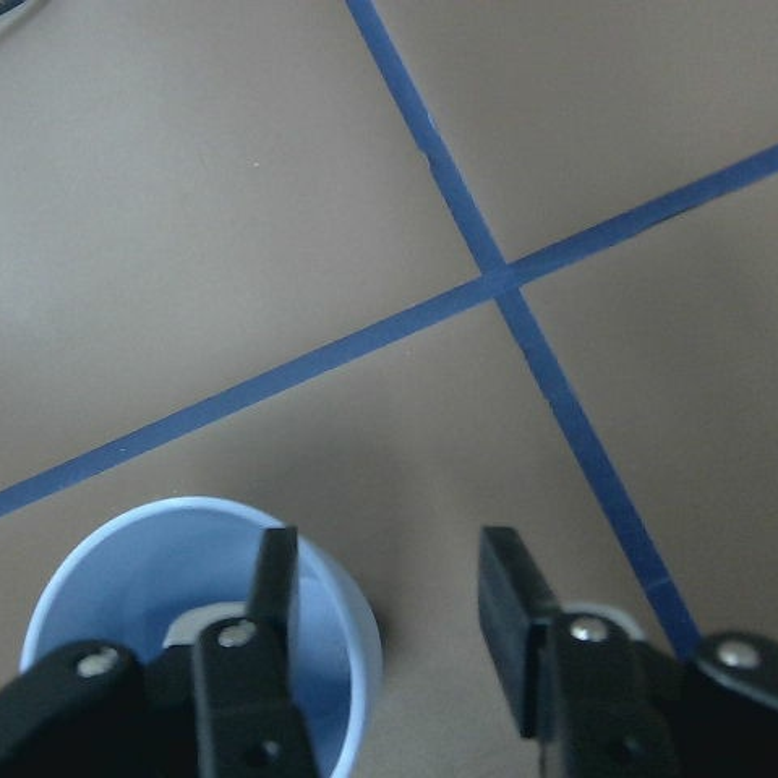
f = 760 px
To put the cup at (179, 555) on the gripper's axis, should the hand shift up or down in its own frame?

down

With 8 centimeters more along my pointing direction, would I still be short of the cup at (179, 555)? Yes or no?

no

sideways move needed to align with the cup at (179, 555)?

6.0 centimeters left

